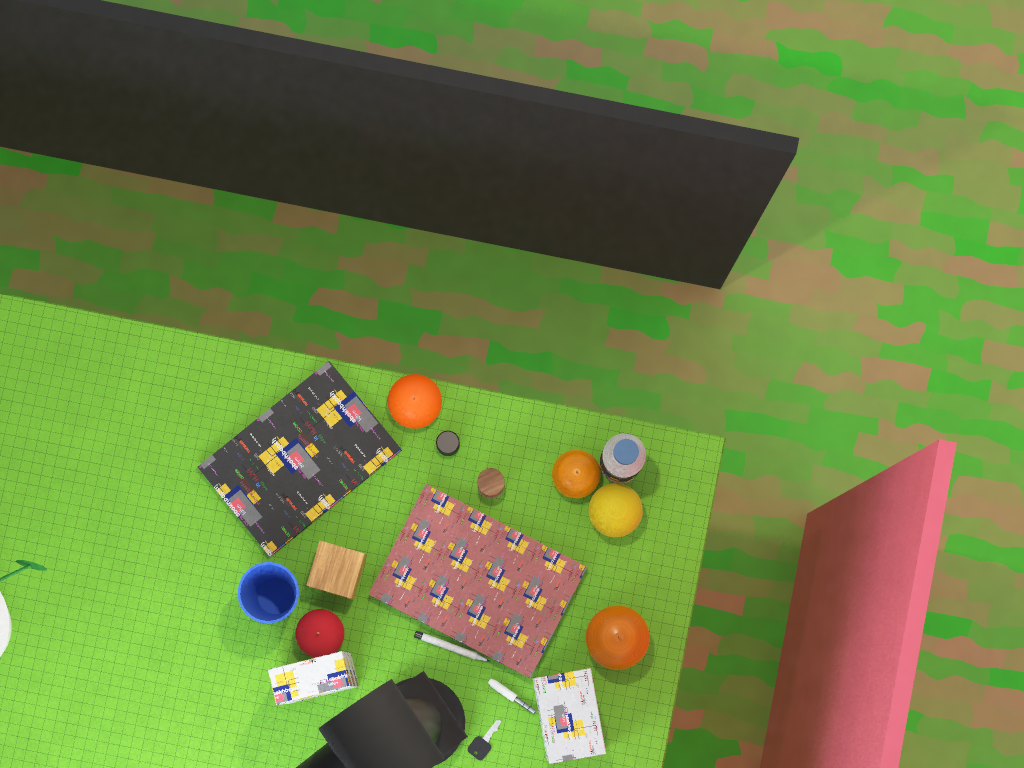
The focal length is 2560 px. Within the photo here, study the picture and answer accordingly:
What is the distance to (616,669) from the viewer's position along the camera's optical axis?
122.64 inches

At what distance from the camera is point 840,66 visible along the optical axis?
13.749 feet

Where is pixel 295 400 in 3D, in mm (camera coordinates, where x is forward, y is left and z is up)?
(3174, 269, -20)

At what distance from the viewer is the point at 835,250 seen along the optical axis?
4154 mm

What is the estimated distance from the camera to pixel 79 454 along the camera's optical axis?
3.18 m

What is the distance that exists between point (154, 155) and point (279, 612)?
1.07 meters

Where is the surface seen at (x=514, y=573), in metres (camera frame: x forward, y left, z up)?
(3.143, -0.003, -0.233)

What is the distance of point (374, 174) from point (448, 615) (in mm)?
870

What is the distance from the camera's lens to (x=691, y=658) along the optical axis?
4.08 m

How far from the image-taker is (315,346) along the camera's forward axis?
4.13 m

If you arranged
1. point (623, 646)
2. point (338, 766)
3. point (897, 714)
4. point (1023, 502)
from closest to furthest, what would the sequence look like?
point (338, 766), point (897, 714), point (623, 646), point (1023, 502)

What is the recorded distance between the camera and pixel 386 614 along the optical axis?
10.354ft

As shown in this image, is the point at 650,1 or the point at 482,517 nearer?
the point at 482,517

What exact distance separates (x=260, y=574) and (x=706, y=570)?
3.829 feet

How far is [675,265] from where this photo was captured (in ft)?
13.16

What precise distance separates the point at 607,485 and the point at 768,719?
1.06 m

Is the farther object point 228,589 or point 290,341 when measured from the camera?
point 290,341
